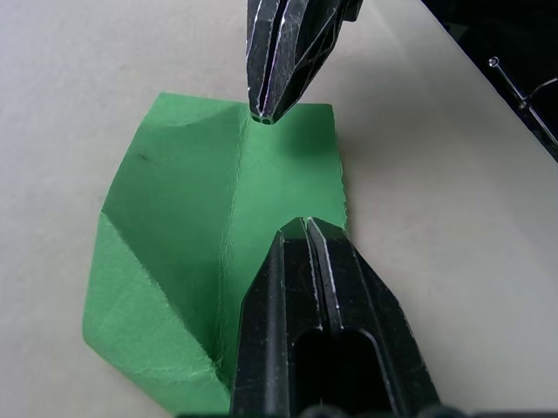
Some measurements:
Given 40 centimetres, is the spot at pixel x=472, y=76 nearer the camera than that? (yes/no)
Yes.
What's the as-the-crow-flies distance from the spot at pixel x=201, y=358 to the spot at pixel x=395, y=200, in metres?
About 0.086 metres apart.
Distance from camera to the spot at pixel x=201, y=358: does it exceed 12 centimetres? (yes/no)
No.
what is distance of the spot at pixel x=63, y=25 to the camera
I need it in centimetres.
I'd say 16.0 centimetres.
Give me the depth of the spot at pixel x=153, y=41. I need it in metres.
Its depth is about 0.168 metres.
